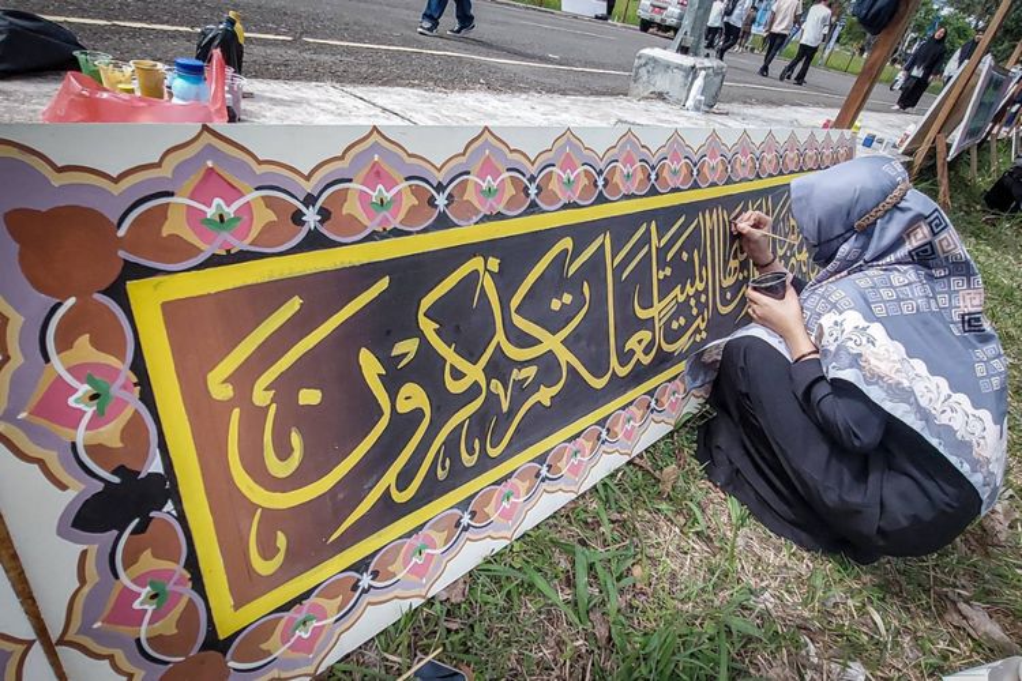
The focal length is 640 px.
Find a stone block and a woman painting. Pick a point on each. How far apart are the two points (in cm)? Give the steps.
Stone block: at (676, 75), depth ≈ 323.4 cm
Woman painting: at (861, 377), depth ≈ 130.6 cm
Offset in the image plane ≈ 142.2 cm
Depth offset = 323.4 - 130.6 = 192.8 cm
Distance = sqrt(offset in the image plane^2 + depth offset^2) = sqrt(142.2^2 + 192.8^2) = 239.6 cm
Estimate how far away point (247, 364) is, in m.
0.94
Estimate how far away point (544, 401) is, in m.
1.31
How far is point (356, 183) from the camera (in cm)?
99.7
